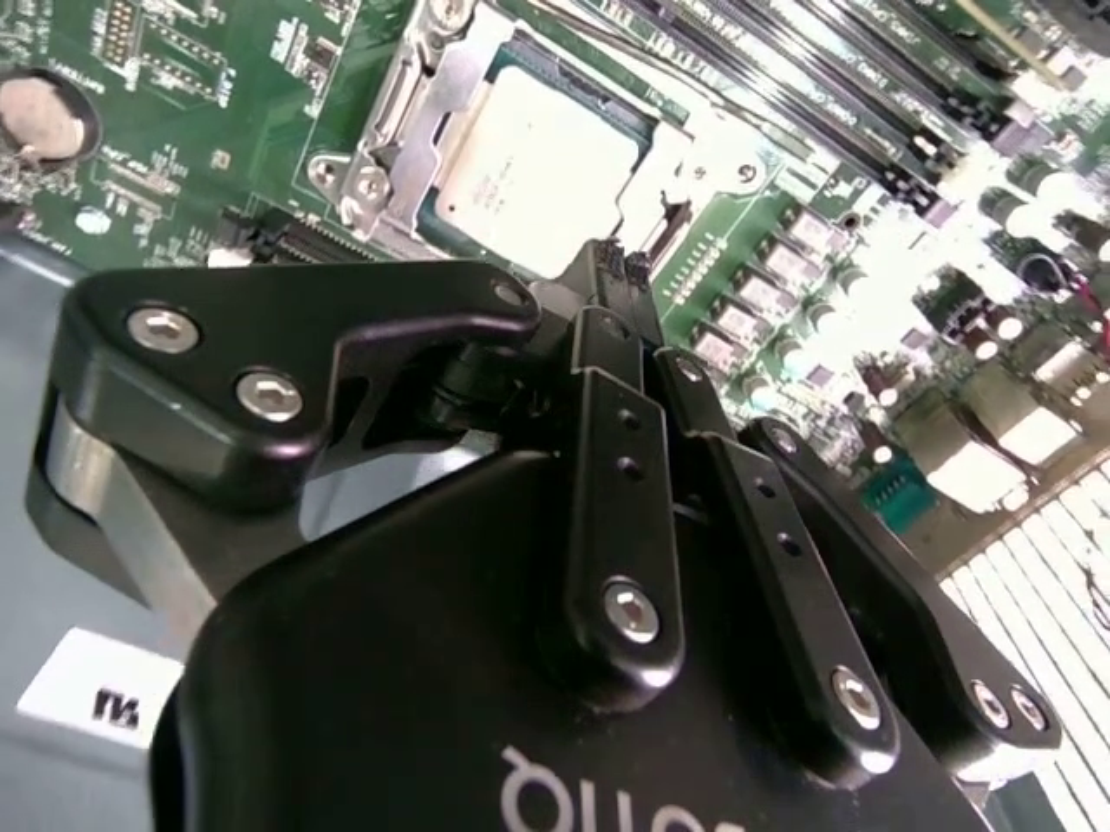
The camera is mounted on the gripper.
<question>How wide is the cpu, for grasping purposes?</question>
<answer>43 mm</answer>
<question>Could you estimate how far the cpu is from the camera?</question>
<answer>171 mm</answer>
